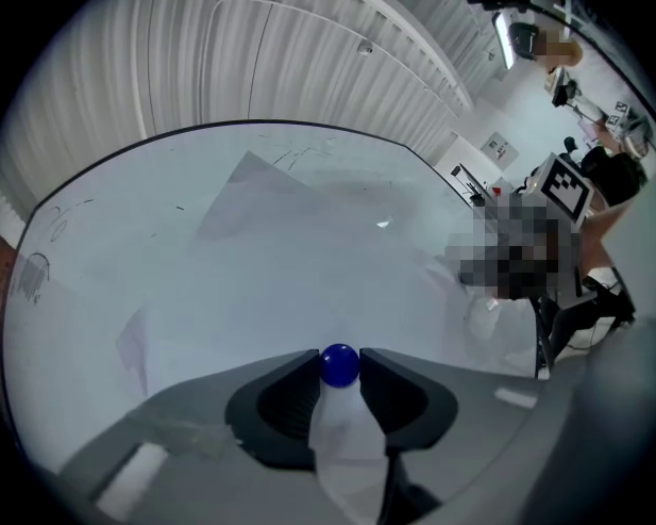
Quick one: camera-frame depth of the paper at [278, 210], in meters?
0.146m
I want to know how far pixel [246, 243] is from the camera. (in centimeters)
11.8cm
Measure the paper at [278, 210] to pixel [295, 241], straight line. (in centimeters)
4.0cm
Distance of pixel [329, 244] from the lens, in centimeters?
14.2cm
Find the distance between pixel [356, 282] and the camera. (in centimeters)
12.9cm
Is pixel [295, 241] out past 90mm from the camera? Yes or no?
Yes
